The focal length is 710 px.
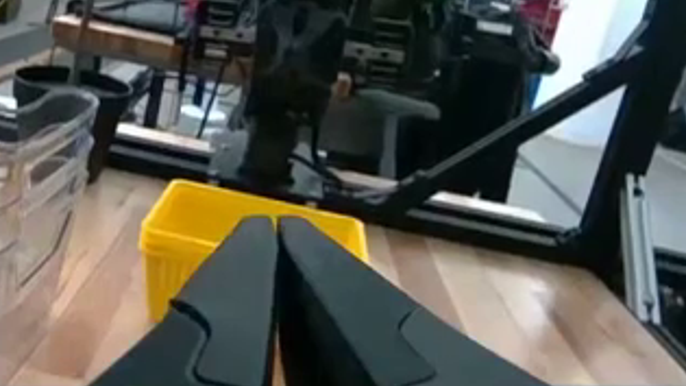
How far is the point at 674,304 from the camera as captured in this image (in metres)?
0.89

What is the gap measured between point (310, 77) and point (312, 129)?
113 mm

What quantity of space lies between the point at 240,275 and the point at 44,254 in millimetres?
342

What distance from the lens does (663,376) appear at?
64.3cm

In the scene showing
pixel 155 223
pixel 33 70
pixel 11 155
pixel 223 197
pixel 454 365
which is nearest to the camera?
pixel 454 365

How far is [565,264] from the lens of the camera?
0.85m

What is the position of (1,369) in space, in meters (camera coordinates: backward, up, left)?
(-0.378, -0.100, 0.191)

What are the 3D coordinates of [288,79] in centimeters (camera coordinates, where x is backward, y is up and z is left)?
(-77.4, 12.5, 6.1)

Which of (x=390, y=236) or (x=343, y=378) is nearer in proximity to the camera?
(x=343, y=378)

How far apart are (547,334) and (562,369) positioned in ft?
0.19

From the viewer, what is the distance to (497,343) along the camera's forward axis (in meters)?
0.62

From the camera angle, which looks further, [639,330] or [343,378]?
[639,330]

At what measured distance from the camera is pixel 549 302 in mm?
739

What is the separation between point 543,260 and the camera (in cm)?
85.0

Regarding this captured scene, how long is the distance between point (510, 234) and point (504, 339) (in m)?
0.24

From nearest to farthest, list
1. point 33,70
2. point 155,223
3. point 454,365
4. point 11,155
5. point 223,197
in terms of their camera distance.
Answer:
1. point 454,365
2. point 11,155
3. point 155,223
4. point 223,197
5. point 33,70

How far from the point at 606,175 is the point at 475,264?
0.18 meters

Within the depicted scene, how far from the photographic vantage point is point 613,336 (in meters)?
0.70

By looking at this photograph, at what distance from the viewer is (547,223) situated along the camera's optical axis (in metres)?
0.92

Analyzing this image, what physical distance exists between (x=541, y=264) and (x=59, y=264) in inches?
22.46

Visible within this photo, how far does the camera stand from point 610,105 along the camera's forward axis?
0.86 metres

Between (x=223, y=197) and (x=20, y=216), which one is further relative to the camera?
(x=223, y=197)

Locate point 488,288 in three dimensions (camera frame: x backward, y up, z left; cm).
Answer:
(-73.0, -9.1, -13.7)
